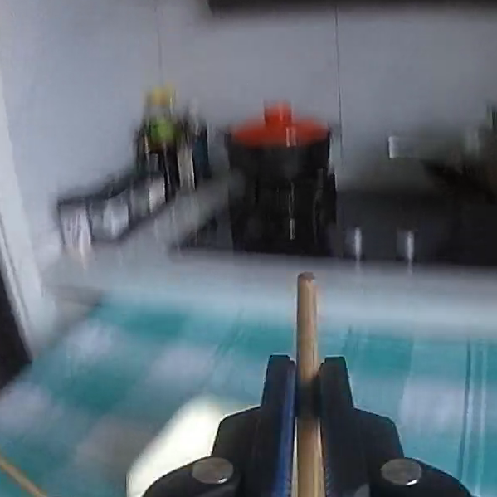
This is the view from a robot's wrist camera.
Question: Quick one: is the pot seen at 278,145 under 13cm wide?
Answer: Nope

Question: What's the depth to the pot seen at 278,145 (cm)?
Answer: That's 92.9cm.

